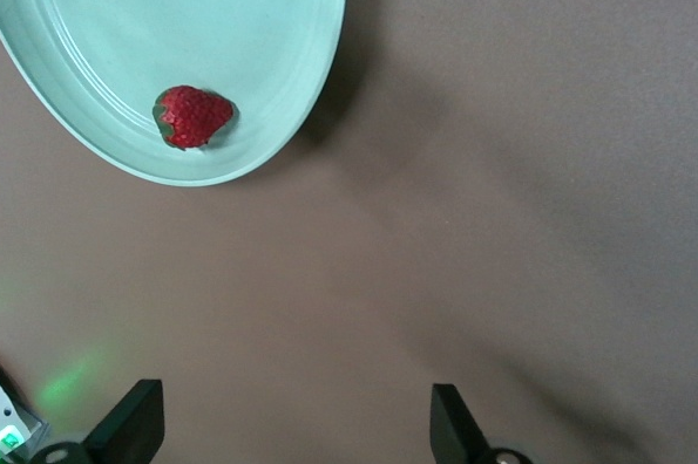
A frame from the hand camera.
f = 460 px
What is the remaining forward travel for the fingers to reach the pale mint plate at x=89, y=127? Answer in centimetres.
10.0 cm
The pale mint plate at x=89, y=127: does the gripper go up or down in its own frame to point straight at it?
Up
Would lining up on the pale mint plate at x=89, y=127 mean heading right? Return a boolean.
False
